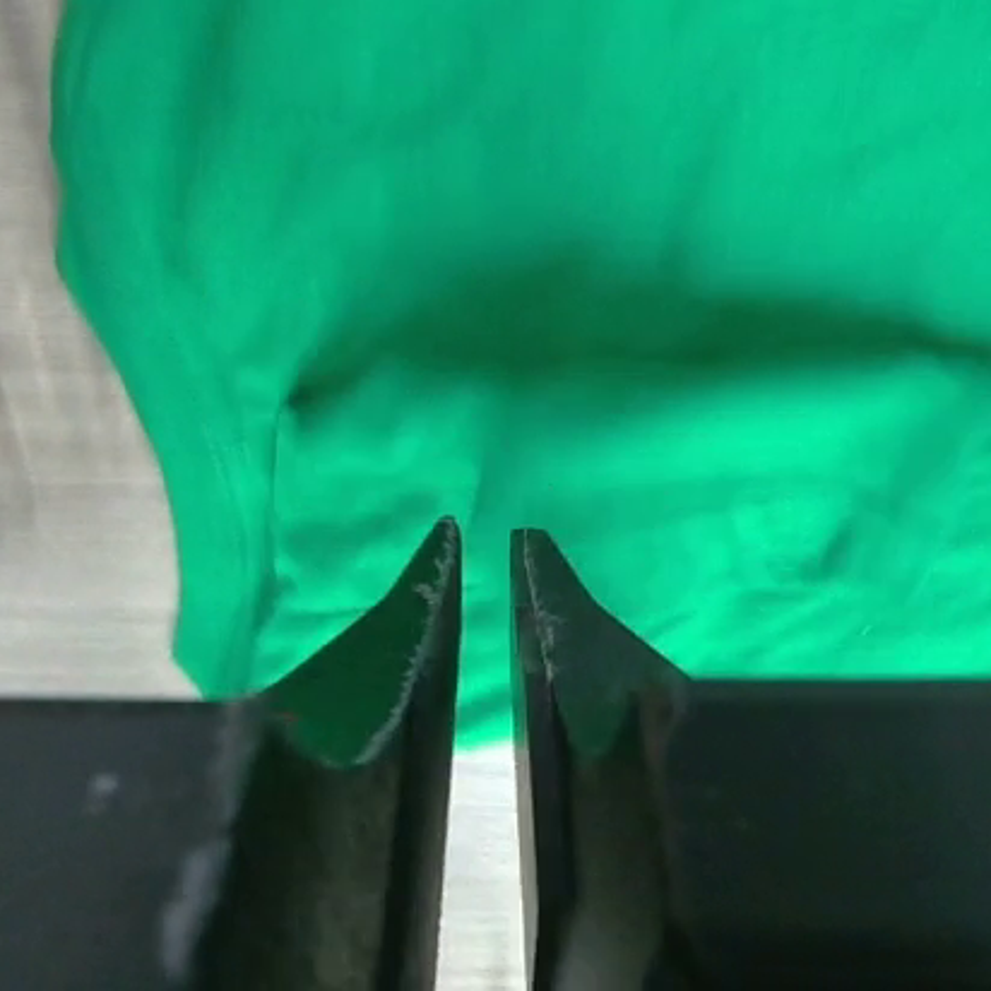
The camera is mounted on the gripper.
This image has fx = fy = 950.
Q1. How much do the fingers need to go left or right to get in line with the bright green cotton t-shirt @ x=768, y=220?
A1. 60 millimeters right.

Q2. fingertips to the bright green cotton t-shirt @ x=768, y=220, forward component along the approach axis only?
A2. 85 millimeters.

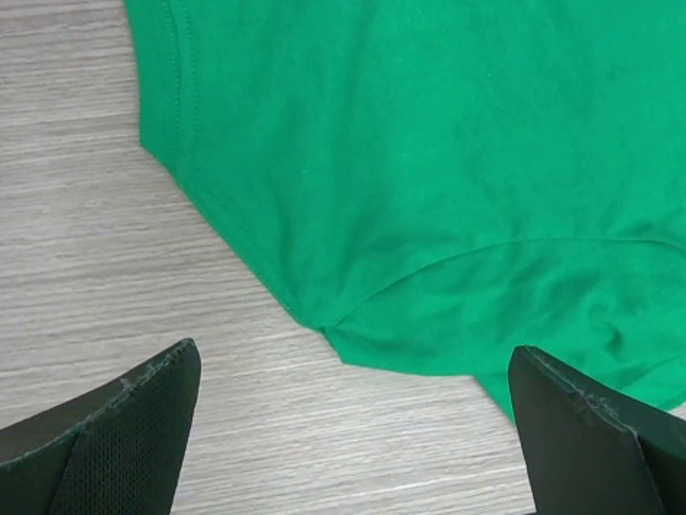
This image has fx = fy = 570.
Q3. How much do the fingers need to go left or right to get in line with the bright green cotton t-shirt @ x=475, y=149?
A3. 54 millimeters right.

Q4. fingertips to the bright green cotton t-shirt @ x=475, y=149, forward component along the approach axis only?
A4. 144 millimeters.

